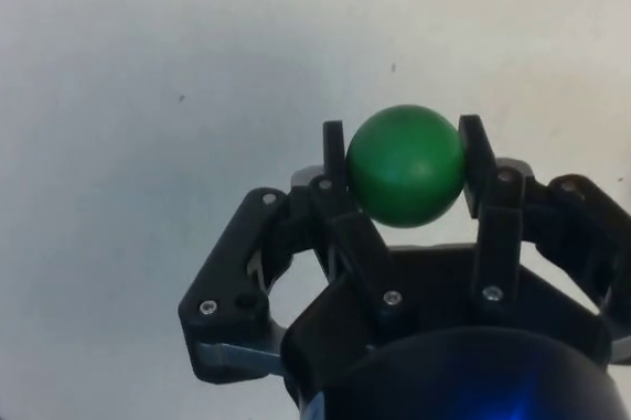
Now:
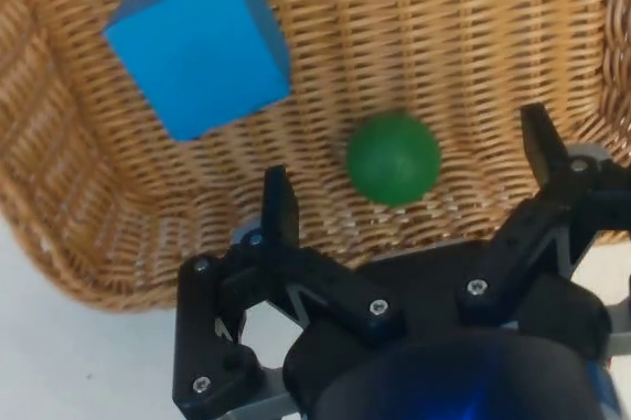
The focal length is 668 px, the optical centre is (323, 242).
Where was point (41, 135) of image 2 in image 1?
out of view
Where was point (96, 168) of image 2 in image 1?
out of view
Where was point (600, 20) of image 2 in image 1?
out of view
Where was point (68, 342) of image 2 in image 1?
[179, 37]
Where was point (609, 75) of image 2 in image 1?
out of view
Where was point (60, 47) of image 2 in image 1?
out of view
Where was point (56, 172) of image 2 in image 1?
out of view
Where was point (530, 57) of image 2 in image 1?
out of view
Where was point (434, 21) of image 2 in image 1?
out of view
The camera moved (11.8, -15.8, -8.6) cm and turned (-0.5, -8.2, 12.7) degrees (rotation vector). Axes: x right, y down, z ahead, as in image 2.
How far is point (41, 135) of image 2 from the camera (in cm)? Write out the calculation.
Match in image 1: out of view, so can't triangulate
Depth ≈ 29.0 cm
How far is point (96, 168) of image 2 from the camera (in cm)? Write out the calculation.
Match in image 1: out of view, so can't triangulate
Depth ≈ 32.3 cm
